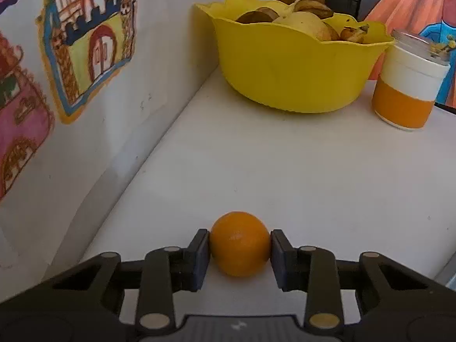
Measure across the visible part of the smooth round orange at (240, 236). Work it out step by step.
Real span ≈ 3.5 cm
Opposite edges: (240, 211), (240, 278)
Span in the image = 278 - 211 = 67 px
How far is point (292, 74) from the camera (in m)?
0.24
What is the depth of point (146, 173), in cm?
20.5
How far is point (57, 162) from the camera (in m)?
0.11
